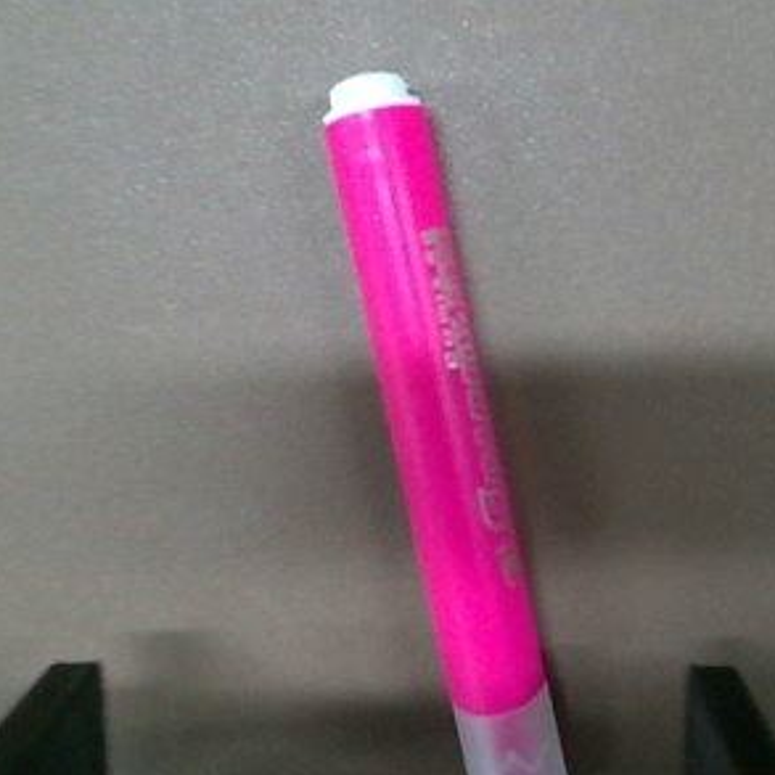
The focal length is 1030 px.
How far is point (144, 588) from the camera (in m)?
0.16
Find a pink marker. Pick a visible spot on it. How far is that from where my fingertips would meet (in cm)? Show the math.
Where the fingertips would meet: pixel (396, 692), depth ≈ 16.4 cm
Pink marker: pixel (379, 133), depth ≈ 14.6 cm
Forward = object depth - fingertip depth = 14.6 - 16.4 = -1.8 cm
Right of the fingertips ≈ -0.1 cm
Down from the fingertips ≈ -8.7 cm
Total distance = √(forward² + right² + down²) = √((-1.8)² + (-0.1)² + (-8.7)²) = 8.9 cm
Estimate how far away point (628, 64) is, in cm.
15.1
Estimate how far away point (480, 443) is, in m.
0.15
